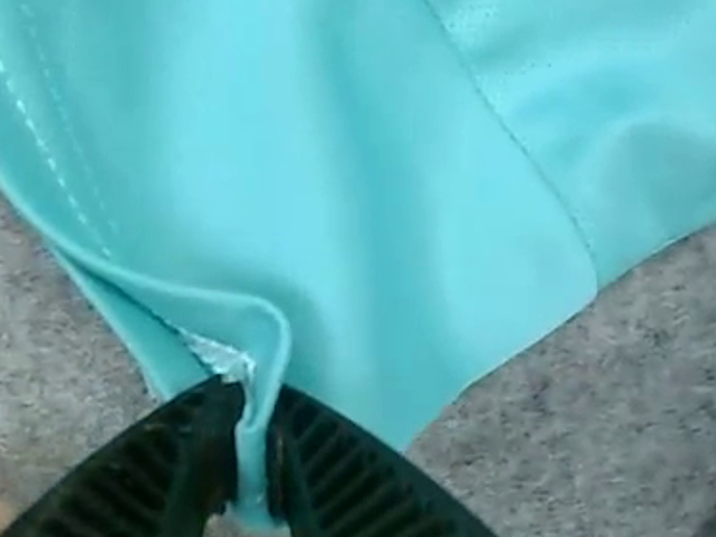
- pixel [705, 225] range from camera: 18.4 centimeters
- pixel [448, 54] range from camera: 16.3 centimeters
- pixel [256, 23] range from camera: 15.4 centimeters
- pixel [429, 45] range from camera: 16.2 centimeters
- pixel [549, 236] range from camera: 17.5 centimeters
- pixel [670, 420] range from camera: 20.4 centimeters
